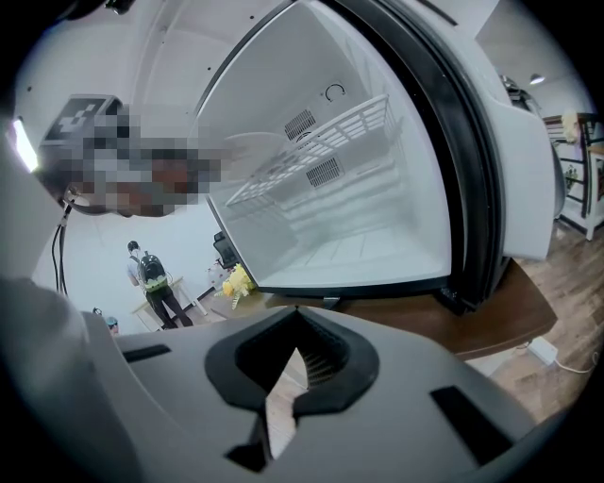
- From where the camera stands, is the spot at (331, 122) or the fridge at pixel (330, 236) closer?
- the spot at (331, 122)
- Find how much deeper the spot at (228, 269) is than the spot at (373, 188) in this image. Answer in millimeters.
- 2789mm
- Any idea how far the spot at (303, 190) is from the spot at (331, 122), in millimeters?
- 266mm
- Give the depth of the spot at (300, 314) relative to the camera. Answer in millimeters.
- 95mm
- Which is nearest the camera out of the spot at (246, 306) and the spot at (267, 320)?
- the spot at (267, 320)
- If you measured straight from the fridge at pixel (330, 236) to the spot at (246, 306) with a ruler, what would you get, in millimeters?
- 320mm
